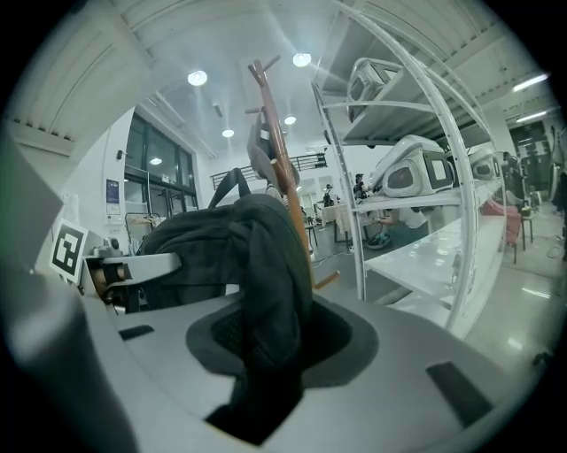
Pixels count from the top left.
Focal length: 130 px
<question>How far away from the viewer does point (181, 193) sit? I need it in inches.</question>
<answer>Depth: 157.1 in.</answer>
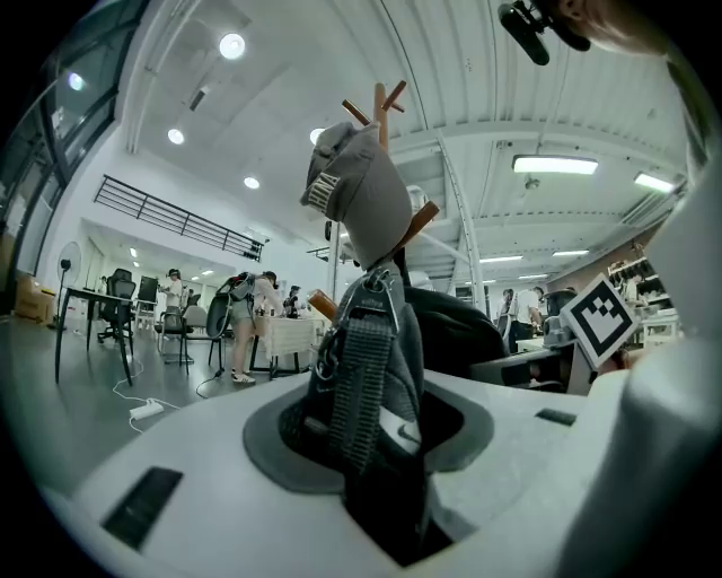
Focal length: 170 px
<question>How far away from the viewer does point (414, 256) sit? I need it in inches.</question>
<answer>Depth: 39.6 in.</answer>
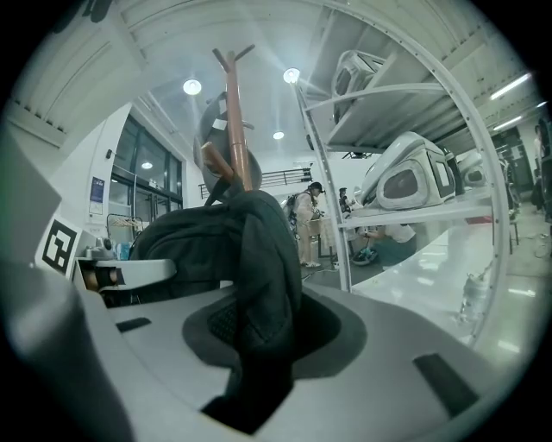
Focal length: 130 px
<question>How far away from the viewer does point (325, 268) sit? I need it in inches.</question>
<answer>Depth: 71.7 in.</answer>
